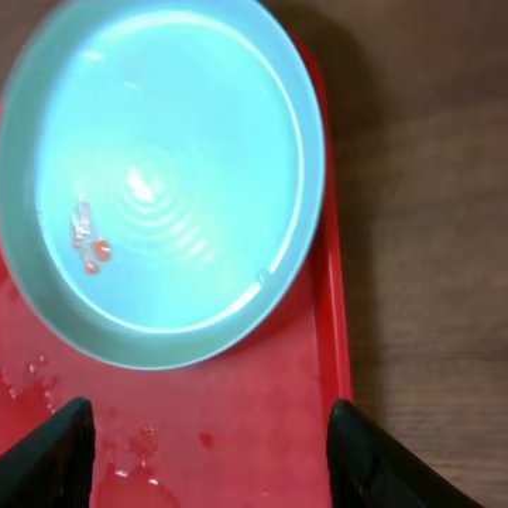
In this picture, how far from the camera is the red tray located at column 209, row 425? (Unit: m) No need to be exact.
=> about 0.22 m
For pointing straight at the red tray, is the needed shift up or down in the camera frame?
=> down
